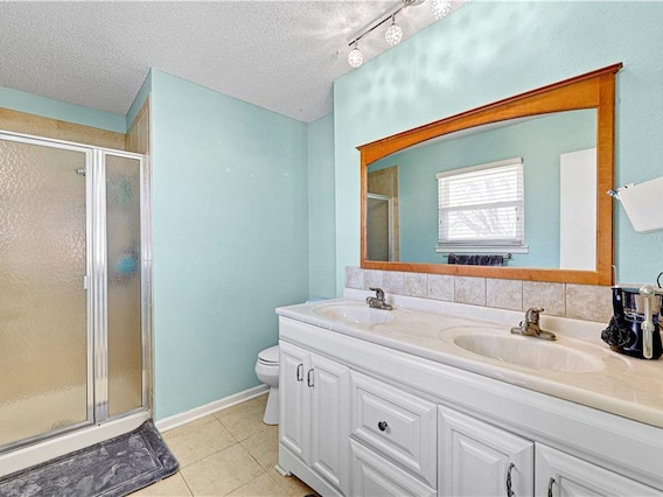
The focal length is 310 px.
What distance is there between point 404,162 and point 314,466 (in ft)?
5.37

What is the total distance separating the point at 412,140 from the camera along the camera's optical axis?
5.71ft

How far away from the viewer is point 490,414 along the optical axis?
0.85 m

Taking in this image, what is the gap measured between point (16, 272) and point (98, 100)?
59.7 inches

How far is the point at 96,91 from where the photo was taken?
244 cm

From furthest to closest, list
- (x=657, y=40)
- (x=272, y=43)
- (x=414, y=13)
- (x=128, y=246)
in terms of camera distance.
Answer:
(x=128, y=246) → (x=272, y=43) → (x=414, y=13) → (x=657, y=40)

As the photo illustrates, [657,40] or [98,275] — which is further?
[98,275]

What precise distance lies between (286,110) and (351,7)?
4.09 ft

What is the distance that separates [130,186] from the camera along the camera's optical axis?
2199mm

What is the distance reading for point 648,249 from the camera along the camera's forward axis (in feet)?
3.34

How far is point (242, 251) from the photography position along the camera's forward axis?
2.53m

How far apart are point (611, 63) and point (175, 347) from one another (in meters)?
2.71

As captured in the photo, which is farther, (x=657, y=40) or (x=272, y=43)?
(x=272, y=43)

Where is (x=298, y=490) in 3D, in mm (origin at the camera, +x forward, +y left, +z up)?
(1535, 159, -1190)

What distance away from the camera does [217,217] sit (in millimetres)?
2385

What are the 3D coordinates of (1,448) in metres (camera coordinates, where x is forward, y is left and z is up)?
(1.79, 1.81, -1.10)

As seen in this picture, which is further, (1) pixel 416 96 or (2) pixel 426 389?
(1) pixel 416 96

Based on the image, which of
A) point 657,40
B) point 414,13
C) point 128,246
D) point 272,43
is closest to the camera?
point 657,40

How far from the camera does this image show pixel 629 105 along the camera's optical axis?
1057 mm

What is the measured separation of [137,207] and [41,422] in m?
1.41

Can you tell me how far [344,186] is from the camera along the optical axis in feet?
7.07

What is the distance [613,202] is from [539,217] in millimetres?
244

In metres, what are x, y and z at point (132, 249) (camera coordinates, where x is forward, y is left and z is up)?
(2.19, 1.36, 0.00)
